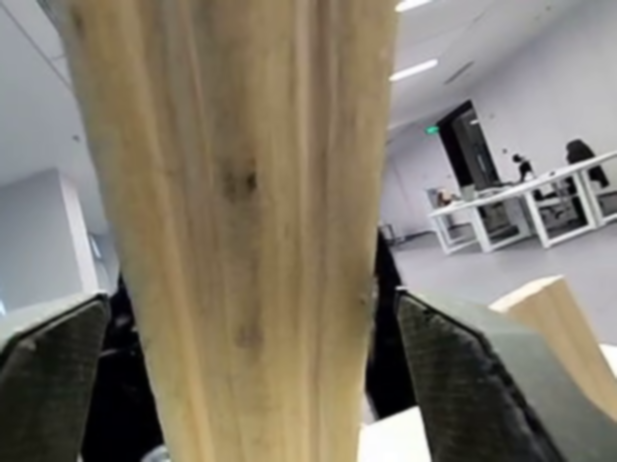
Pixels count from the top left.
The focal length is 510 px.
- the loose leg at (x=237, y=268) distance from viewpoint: 0.076 m.
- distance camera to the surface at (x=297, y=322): 0.081 m.
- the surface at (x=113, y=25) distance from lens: 0.061 m.
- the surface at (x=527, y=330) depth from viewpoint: 0.081 m.
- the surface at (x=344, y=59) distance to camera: 0.069 m.
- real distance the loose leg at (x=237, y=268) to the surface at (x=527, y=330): 0.044 m.
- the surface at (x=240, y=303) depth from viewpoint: 0.078 m.
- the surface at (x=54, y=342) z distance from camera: 0.078 m.
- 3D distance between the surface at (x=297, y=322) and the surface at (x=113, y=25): 0.049 m.
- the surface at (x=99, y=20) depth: 0.061 m.
